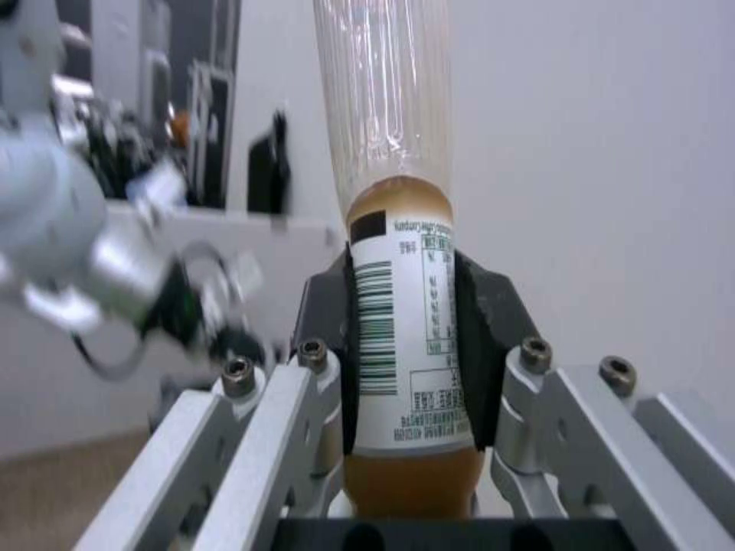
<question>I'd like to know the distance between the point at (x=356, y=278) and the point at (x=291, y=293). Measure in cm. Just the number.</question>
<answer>96.3</answer>
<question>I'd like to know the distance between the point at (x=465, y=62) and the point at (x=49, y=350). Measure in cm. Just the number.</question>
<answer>94.4</answer>
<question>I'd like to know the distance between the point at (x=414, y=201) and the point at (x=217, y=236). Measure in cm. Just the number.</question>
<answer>87.5</answer>
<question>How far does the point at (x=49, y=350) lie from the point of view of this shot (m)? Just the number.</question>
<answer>0.763</answer>
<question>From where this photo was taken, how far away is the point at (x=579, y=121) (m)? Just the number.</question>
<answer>0.551</answer>
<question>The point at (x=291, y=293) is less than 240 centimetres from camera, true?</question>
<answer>Yes.</answer>
